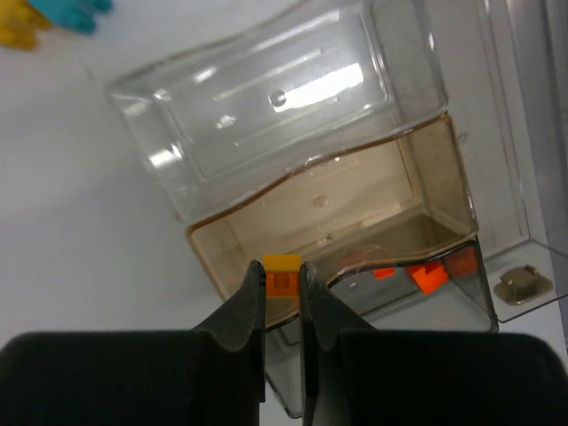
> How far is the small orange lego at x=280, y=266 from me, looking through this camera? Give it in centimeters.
From the lens, the small orange lego at x=280, y=266 is about 13.2 centimeters away.
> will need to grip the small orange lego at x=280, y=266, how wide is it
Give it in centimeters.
The width across the small orange lego at x=280, y=266 works out to 1.2 centimeters.
